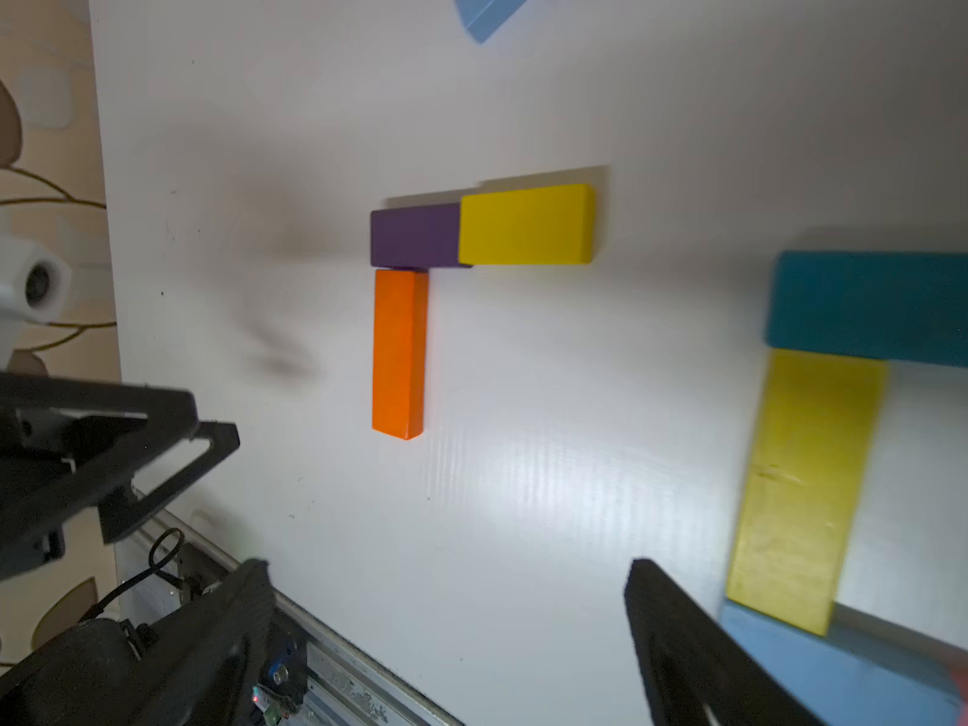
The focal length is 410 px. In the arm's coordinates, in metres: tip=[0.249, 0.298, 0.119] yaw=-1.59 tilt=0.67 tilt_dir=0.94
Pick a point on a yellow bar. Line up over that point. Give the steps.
Yellow bar: pixel (798, 489)
Spot straight below the gripper: (576, 454)
Gap right in the image ≈ 0.077 m
Gap up in the image ≈ 0.004 m
Image right, in the arm's axes = (cos(yaw), sin(yaw)) = (cos(-1.59), sin(-1.59)) = (-0.019, -1.000)
Image up, in the arm's axes = (-sin(yaw), cos(yaw)) = (1.000, -0.019)
Move = gap right × image right + gap up × image up = 0.077 × (-0.019, -1.000) + 0.004 × (1.000, -0.019) = (0.003, -0.077) m
New position = tip + move = (0.249, 0.298) + (0.003, -0.077) = (0.252, 0.221) m
Length of the move = √(0.003² + (-0.077)²) = 0.077 m
Already lined up (within 0.02 m)? 0.077 ≥ 0.02, so no
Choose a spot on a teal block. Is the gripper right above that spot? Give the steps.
Teal block: pixel (887, 307)
Spot straight below the gripper: (576, 454)
Gap right in the image ≈ 0.093 m
Gap up in the image ≈ 0.063 m
Image right, in the arm's axes = (cos(yaw), sin(yaw)) = (cos(-1.59), sin(-1.59)) = (-0.019, -1.000)
Image up, in the arm's axes = (-sin(yaw), cos(yaw)) = (1.000, -0.019)
Move = gap right × image right + gap up × image up = 0.093 × (-0.019, -1.000) + 0.063 × (1.000, -0.019) = (0.061, -0.094) m
New position = tip + move = (0.249, 0.298) + (0.061, -0.094) = (0.310, 0.204) m
Length of the move = √(0.061² + (-0.094)²) = 0.112 m
Lined up (within 0.02 m)? 0.112 ≥ 0.02, so no
